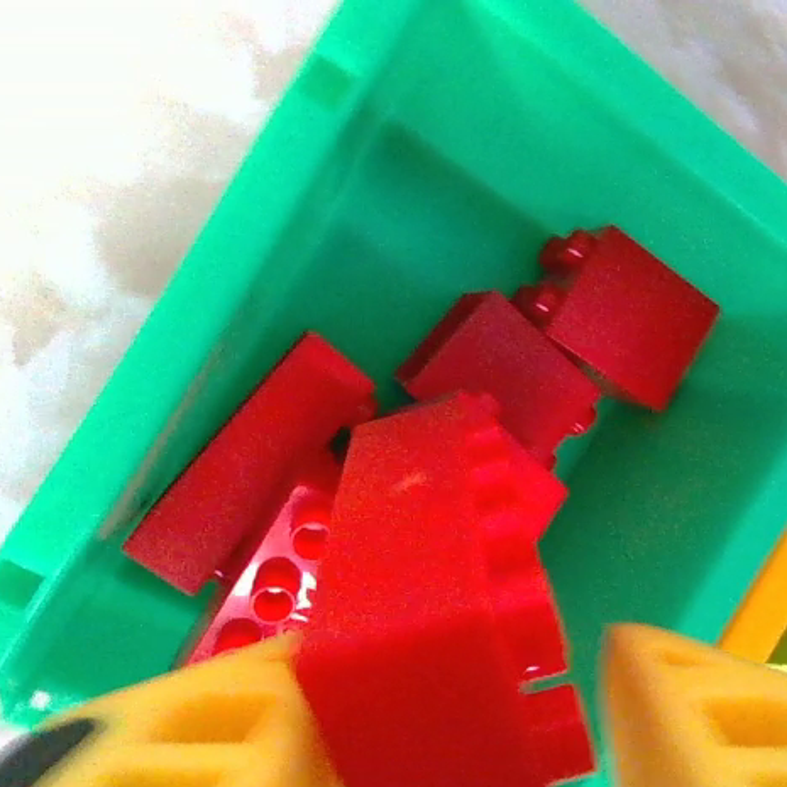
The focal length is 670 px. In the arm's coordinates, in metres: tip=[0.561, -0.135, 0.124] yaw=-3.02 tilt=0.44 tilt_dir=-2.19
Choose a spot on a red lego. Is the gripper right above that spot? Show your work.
Red lego: pixel (434, 593)
Going straight down, the gripper lands at: (486, 654)
Gap right in the picture: about -0.013 m
Gap up in the picture: about 0.020 m
Picture right, in the arm's axes = (cos(yaw), sin(yaw)) = (cos(-3.02), sin(-3.02)) = (-0.993, -0.121)
Picture up, in the arm's axes = (-sin(yaw), cos(yaw)) = (0.121, -0.993)
Move = gap right * picture right + gap up * picture up = -0.013 * (-0.993, -0.121) + 0.020 * (0.121, -0.993) = (0.015, -0.018) m
Target = tip + move = (0.561, -0.135) + (0.015, -0.018) = (0.576, -0.153) m
Distance to move = sqrt(0.015^2 + (-0.018)^2) = 0.023 m
Lined up (within 0.02 m)? 0.023 >= 0.02, so no
